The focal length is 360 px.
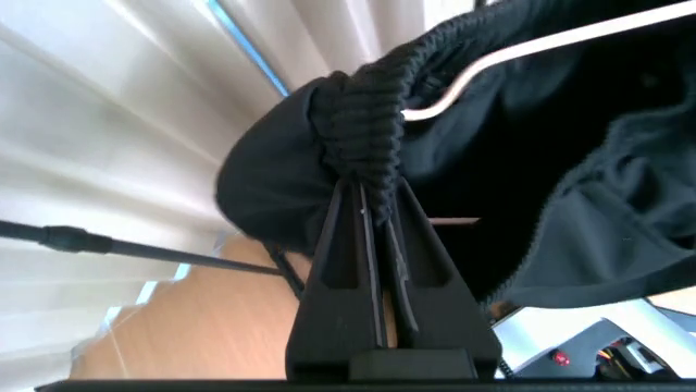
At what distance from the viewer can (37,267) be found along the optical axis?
36.35 inches

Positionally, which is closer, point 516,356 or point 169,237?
point 516,356

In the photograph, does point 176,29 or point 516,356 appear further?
point 516,356

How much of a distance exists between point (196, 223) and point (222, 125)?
466 millimetres

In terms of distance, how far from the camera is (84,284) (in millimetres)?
1113

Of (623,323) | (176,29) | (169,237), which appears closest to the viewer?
(176,29)

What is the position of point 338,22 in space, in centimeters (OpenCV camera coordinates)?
(-1.2, -38.9, 78.7)

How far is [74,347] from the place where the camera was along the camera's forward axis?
1.463m

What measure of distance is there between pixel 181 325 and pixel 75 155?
0.914m

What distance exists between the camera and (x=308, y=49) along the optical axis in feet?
2.728

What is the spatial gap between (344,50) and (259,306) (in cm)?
94.6

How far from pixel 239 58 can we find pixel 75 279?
87.3 centimetres

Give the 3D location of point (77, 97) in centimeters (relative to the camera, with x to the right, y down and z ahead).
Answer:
(-46.2, -17.4, 61.3)

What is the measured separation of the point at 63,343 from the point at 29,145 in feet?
3.714

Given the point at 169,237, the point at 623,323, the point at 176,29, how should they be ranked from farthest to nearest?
the point at 169,237, the point at 623,323, the point at 176,29

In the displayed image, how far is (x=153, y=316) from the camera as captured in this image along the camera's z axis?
143.9cm

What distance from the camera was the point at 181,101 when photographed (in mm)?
736

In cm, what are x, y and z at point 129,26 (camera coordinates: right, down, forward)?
(-34.6, -27.6, 57.0)

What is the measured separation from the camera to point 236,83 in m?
0.775

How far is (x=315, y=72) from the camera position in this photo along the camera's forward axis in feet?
2.934

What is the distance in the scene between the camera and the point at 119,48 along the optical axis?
584 mm

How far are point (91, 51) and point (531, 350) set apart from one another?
104.4 cm

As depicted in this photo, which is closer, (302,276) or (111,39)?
(111,39)
